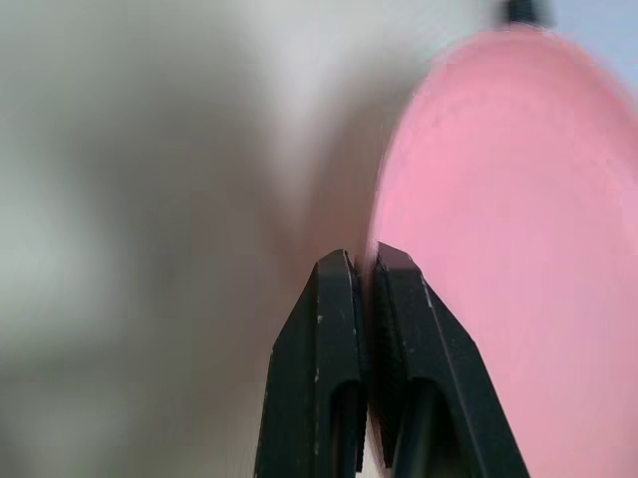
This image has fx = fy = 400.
Query: Let me know the depth of the spot at pixel 192,64. Answer in a sentence.
Result: The distance from the camera to the spot at pixel 192,64 is 12.1 cm.
Query: Of the spot at pixel 519,287 and the spot at pixel 409,291, which has the smaller depth? Answer in a sentence.
Result: Between the spot at pixel 409,291 and the spot at pixel 519,287, the nearer to the camera turns out to be the spot at pixel 409,291.
Query: What's the distance to the spot at pixel 610,177 from the camera position? Answer in a sentence.
Result: The picture puts the spot at pixel 610,177 at a depth of 18.1 cm.
